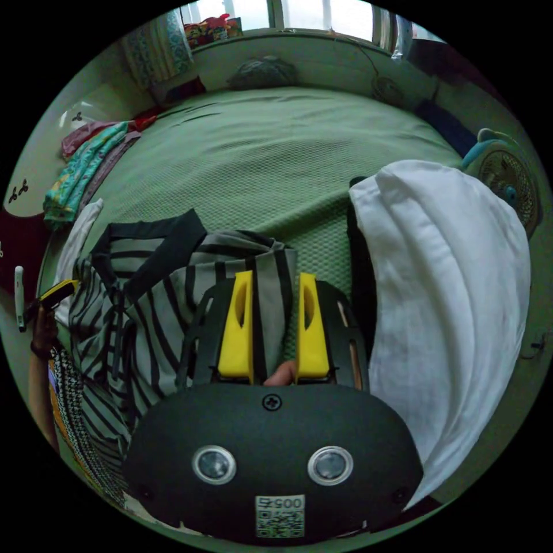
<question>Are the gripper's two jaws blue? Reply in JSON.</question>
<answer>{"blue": false, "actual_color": "yellow"}</answer>
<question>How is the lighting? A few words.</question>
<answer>Rather dim, with daylight from a window</answer>
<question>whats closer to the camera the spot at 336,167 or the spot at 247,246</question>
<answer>the spot at 247,246</answer>
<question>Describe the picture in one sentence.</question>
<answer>A fisheye view shows a black and yellow gripper over a bed with a green cover, with a striped collared shirt, a white garment and other fabrics lying on it.</answer>
